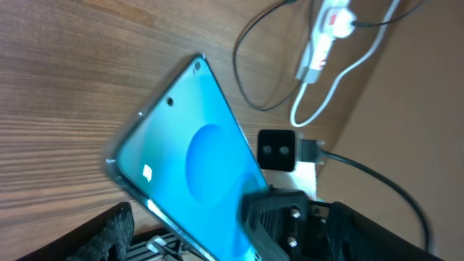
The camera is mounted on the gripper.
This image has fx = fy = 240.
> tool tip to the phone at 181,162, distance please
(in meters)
0.029 meters
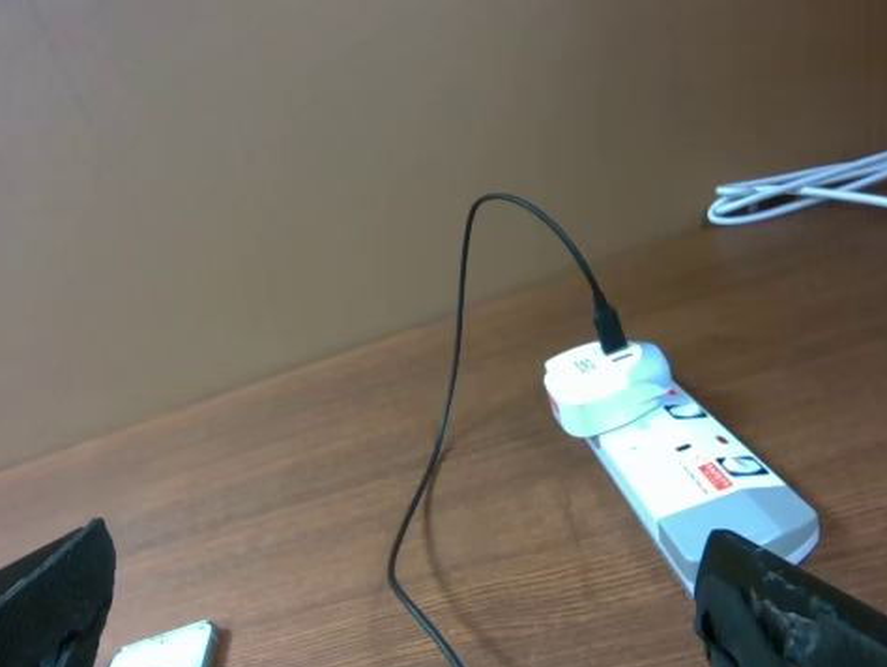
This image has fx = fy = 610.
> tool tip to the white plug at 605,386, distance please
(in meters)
0.269 meters
